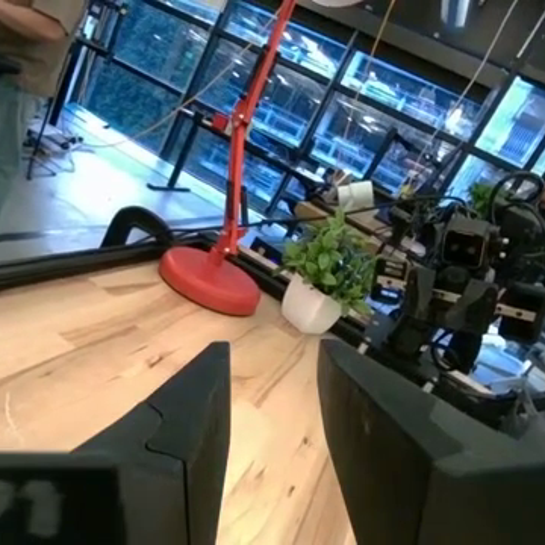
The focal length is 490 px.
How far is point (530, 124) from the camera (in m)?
4.164
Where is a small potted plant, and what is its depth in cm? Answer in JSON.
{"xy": [330, 262], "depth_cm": 64.9}
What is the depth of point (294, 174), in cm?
463.4
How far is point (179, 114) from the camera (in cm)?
479.1
